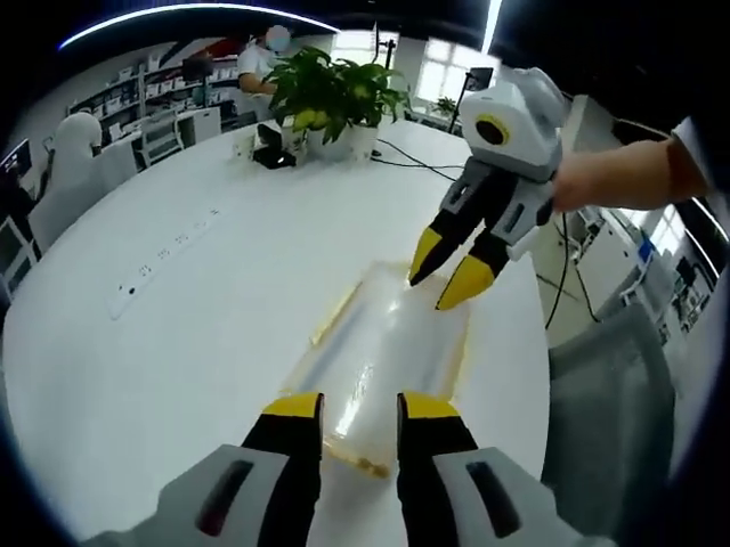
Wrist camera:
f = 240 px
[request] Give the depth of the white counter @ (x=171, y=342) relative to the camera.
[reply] 8 inches.
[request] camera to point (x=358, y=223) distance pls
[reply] 16 inches.
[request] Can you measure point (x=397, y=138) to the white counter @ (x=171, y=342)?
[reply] 42 inches.
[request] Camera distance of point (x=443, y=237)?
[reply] 7 inches.
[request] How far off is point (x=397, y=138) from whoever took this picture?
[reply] 36 inches.
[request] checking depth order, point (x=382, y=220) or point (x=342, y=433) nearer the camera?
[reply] Point (x=342, y=433).
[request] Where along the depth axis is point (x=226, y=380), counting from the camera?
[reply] 8 inches.
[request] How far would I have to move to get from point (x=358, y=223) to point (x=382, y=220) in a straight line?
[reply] 2 inches.
